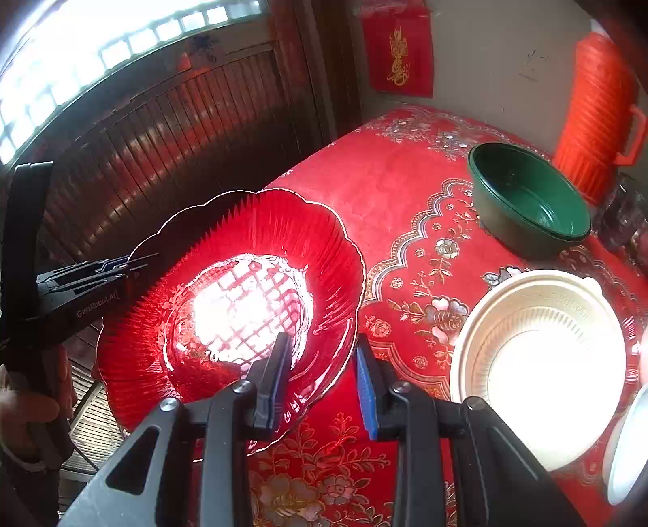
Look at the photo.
Prompt: Which one is less deep in the scene, pixel (x=427, y=359) or pixel (x=320, y=339)? Answer in a sentence.
Response: Looking at pixel (x=427, y=359) and pixel (x=320, y=339), what sits nearer the lens is pixel (x=320, y=339).

Prompt: Please tell me whether pixel (x=189, y=322) or pixel (x=369, y=475) is farther from the camera. Answer in a sentence.
Response: Between pixel (x=189, y=322) and pixel (x=369, y=475), the object deeper in the scene is pixel (x=189, y=322).

Prompt: How far is pixel (x=406, y=206) from me, looking through this camera? Answer in a sentence.
Response: The distance from the camera to pixel (x=406, y=206) is 27.6 centimeters.

Prompt: is pixel (x=405, y=195) behind pixel (x=297, y=264) depth-wise
Response: Yes.

Prompt: In three-dimensional space, how far apart are pixel (x=406, y=206) and pixel (x=427, y=359)? Answer in a sentence.
Response: The vector from pixel (x=406, y=206) to pixel (x=427, y=359) has a length of 17.8 centimeters.

Prompt: What's the spatial distance between pixel (x=405, y=195) and pixel (x=297, y=264)? Answer in a sentence.
Response: distance from pixel (x=405, y=195) to pixel (x=297, y=264) is roughly 18.5 centimeters

